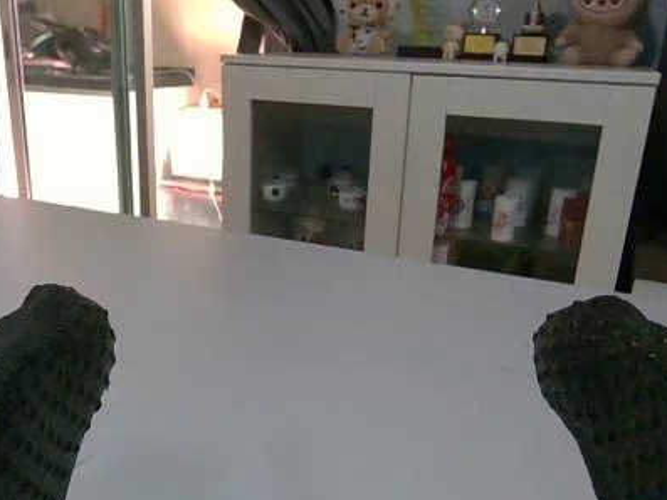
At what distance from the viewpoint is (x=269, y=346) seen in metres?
0.485

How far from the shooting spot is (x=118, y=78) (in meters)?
1.589

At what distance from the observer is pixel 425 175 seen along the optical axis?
1100 millimetres

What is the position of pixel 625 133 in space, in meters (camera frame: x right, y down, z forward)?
(0.409, -0.164, 0.979)

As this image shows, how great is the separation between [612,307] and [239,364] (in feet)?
1.254

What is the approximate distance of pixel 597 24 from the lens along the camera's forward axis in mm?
1144

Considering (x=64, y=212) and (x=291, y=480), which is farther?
(x=64, y=212)

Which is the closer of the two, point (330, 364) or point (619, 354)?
point (619, 354)

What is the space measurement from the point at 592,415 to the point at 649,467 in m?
0.013

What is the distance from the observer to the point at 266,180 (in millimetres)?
1238

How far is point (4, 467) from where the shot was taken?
6.7 cm

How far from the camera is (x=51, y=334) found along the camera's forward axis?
0.265 ft

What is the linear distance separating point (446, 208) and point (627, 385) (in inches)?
41.72

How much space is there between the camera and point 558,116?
1008mm

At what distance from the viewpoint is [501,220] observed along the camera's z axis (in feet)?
3.649

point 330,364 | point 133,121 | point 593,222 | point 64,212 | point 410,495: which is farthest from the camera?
point 133,121

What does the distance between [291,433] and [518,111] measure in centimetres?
77.4

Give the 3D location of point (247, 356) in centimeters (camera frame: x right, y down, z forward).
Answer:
(-6.0, 7.5, 47.0)

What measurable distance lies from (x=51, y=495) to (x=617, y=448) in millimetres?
71

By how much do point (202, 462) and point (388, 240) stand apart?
2.698ft

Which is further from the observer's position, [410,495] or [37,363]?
[410,495]

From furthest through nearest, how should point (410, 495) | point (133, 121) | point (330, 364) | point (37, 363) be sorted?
1. point (133, 121)
2. point (330, 364)
3. point (410, 495)
4. point (37, 363)

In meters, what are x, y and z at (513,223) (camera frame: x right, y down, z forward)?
(0.287, -0.041, 1.108)
